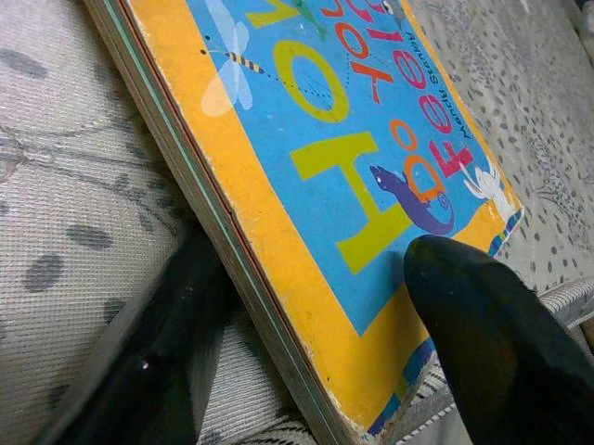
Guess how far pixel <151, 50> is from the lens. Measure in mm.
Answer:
Pixel <151, 50> sits about 78 mm away.
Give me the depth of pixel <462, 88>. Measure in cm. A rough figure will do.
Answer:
About 24 cm from the camera.
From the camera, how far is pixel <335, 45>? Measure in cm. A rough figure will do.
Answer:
13 cm, roughly.
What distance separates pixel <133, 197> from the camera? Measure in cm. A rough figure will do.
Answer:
9 cm or so.
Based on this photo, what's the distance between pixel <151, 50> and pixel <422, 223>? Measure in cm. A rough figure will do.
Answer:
Best guess: 10 cm.
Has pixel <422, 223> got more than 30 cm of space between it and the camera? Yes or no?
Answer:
No.
